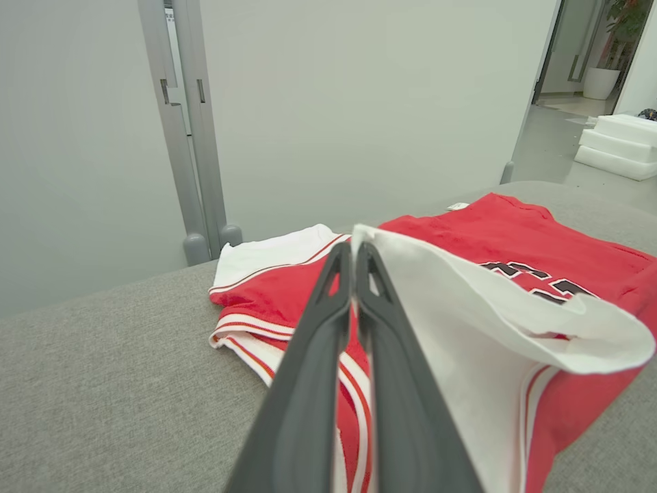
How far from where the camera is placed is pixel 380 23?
24.37 inches

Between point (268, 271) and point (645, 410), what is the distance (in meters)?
0.28

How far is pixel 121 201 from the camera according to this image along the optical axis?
542mm

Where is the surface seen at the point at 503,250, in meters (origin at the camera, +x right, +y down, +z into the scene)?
(0.179, 0.004, 0.333)

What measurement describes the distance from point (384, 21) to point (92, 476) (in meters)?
0.75

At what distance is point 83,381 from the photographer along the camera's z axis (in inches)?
8.52

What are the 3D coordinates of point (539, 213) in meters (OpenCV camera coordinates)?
(0.272, -0.043, 0.414)

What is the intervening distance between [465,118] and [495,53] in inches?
6.86

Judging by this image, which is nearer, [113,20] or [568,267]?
[568,267]

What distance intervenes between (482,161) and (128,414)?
1.06 metres

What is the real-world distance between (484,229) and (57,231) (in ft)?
2.01

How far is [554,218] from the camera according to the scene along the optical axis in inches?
16.34

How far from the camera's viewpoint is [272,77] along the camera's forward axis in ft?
1.87

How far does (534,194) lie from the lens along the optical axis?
1.705 feet

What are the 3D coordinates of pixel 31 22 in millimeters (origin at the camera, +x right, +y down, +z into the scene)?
(-363, -272, 389)

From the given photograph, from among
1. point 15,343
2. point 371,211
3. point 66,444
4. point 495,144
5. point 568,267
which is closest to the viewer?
point 66,444

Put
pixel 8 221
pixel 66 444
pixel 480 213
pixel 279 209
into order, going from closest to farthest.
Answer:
pixel 66 444, pixel 480 213, pixel 8 221, pixel 279 209

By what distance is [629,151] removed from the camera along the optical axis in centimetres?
166.5

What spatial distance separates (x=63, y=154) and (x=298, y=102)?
1.232ft

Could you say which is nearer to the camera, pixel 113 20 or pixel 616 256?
pixel 616 256

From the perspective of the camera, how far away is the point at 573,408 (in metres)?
0.18

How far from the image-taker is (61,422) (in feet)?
0.63

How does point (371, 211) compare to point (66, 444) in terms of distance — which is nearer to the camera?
point (66, 444)
